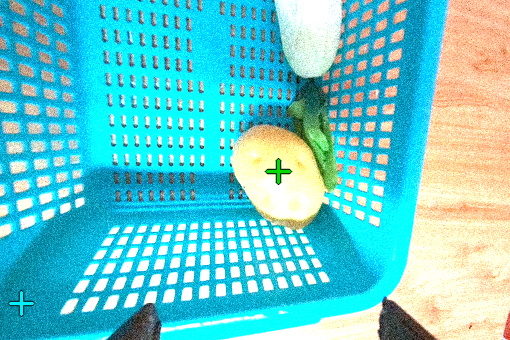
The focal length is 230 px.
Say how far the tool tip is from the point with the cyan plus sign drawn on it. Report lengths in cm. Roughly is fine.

14

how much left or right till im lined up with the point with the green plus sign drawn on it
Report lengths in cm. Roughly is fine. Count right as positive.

1

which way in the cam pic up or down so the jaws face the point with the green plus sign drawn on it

up

